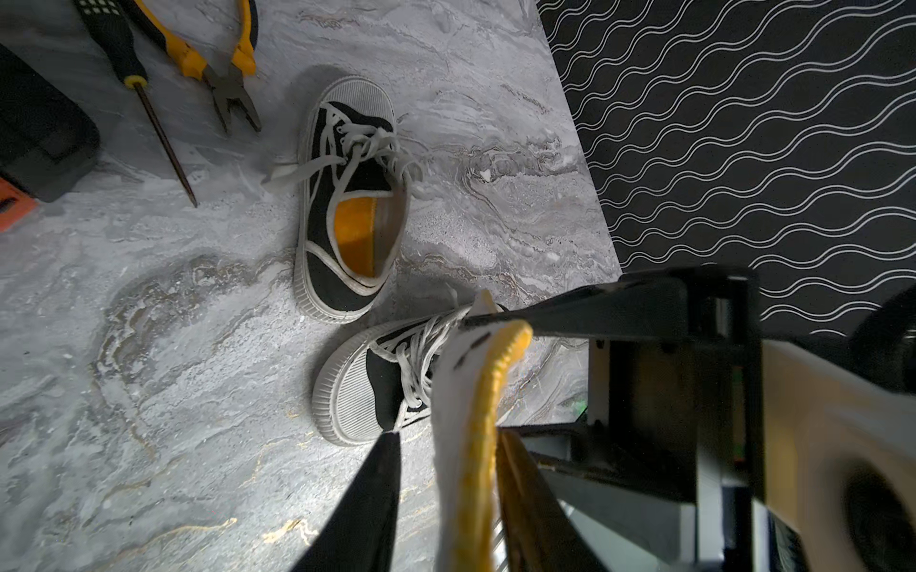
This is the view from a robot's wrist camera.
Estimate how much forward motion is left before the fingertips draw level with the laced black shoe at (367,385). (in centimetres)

I'd say 15.7 cm.

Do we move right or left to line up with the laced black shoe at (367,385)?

Left!

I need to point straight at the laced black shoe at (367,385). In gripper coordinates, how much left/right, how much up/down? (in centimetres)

The gripper should go 7.7 cm left and 13.5 cm down.

